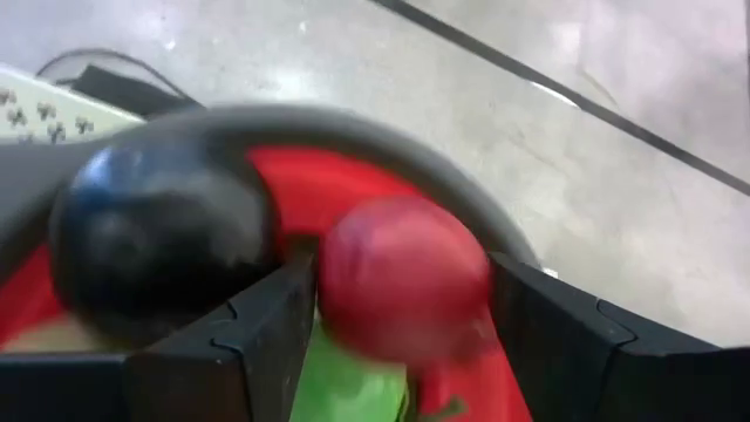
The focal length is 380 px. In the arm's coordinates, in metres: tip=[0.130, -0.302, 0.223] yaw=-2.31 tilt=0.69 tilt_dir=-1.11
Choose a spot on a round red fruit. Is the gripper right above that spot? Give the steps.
Round red fruit: at (404, 281)
Spot straight below the gripper: (410, 274)
Offset right in the image ~ -0.007 m
Offset up in the image ~ -0.002 m
Image right, in the arm's axes = (cos(yaw), sin(yaw)) = (cos(-2.31), sin(-2.31)) = (-0.674, -0.739)
Image up, in the arm's axes = (-sin(yaw), cos(yaw)) = (0.739, -0.674)
Move = offset right * image right + offset up * image up = -0.007 * (-0.674, -0.739) + (-0.002) * (0.739, -0.674) = (0.003, 0.007) m
New position = tip + move = (0.130, -0.302) + (0.003, 0.007) = (0.133, -0.295) m
Distance to move = sqrt(0.003**2 + 0.007**2) = 0.008 m
Lined up (within 0.02 m)? 0.008 < 0.02, so yes
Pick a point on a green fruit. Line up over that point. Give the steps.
Green fruit: at (352, 375)
Spot straight below the gripper: (410, 274)
Offset right in the image ~ -0.012 m
Offset up in the image ~ -0.028 m
Image right, in the arm's axes = (cos(yaw), sin(yaw)) = (cos(-2.31), sin(-2.31)) = (-0.674, -0.739)
Image up, in the arm's axes = (-sin(yaw), cos(yaw)) = (0.739, -0.674)
Move = offset right * image right + offset up * image up = -0.012 * (-0.674, -0.739) + (-0.028) * (0.739, -0.674) = (-0.013, 0.028) m
New position = tip + move = (0.130, -0.302) + (-0.013, 0.028) = (0.117, -0.274) m
Distance to move = sqrt((-0.013)**2 + 0.028**2) = 0.031 m
Lined up before the move (within 0.02 m)? 0.031 >= 0.02, so no
